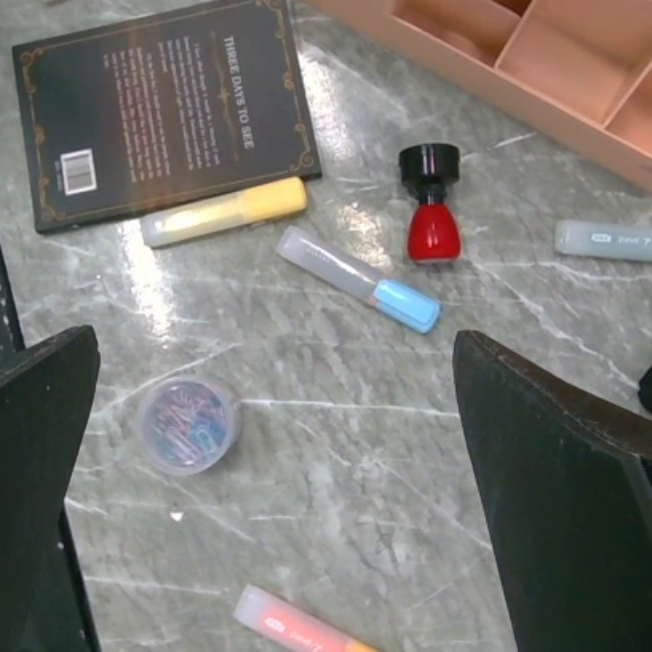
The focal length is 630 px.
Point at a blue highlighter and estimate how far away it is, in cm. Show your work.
Position in the image: (358, 278)
Endpoints: (282, 240), (435, 320)
Span in pixels = √((435 − 282)² + (320 − 240)²) = 173 px
Physical span ≈ 11.6 cm
Depth = focal length × physical span / span in pixels = 630 × 11.6 / 173 = 42.2 cm
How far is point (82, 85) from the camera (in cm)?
46.4
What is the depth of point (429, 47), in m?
0.433
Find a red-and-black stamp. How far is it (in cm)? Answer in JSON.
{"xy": [429, 205], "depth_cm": 41.7}
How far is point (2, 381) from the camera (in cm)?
10.6
